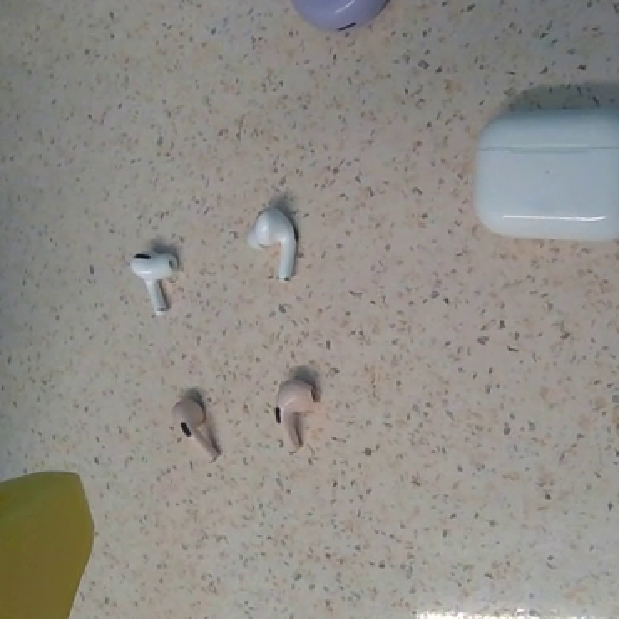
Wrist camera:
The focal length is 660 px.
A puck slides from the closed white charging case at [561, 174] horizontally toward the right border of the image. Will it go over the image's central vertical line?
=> no
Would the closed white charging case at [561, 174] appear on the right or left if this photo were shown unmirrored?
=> right
